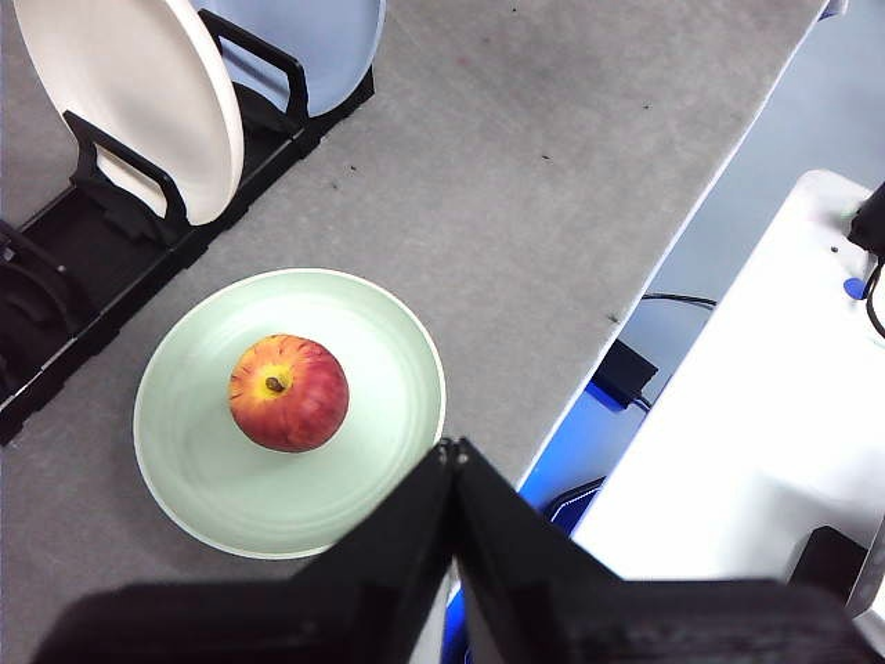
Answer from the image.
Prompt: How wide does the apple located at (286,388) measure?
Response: 7.2 cm

